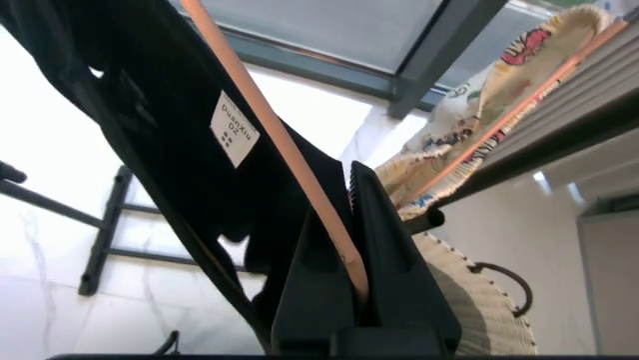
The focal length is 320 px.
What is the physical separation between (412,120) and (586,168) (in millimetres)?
664

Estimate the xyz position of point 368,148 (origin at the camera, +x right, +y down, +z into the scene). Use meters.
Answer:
(0.201, -0.121, 1.255)

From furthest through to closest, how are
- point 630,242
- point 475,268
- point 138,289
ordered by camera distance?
1. point 630,242
2. point 138,289
3. point 475,268

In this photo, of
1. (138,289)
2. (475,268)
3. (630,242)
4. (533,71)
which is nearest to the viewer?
(533,71)

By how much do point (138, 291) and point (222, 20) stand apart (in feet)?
3.21

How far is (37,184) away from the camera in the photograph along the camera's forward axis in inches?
39.80

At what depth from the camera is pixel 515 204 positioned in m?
1.29

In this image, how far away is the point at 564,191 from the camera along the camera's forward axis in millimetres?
1352

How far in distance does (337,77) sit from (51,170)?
1.04 metres

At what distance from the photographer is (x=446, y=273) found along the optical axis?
831 millimetres

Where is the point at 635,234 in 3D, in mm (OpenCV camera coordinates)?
(1151, 198, 1150)

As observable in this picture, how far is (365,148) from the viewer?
1253 mm

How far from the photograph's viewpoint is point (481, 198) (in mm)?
1268

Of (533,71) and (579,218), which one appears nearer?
(533,71)

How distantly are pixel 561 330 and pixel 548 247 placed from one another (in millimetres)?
303

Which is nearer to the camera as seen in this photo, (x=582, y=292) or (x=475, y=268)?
(x=475, y=268)

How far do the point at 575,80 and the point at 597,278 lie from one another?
2.873 ft

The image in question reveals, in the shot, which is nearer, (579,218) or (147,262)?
(147,262)

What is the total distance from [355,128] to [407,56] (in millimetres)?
327

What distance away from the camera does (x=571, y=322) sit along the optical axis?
119.3 cm

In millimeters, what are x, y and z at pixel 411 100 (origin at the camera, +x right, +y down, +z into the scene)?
(348, -291, 1184)

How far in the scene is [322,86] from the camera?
1.30m

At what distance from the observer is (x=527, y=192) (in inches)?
51.85
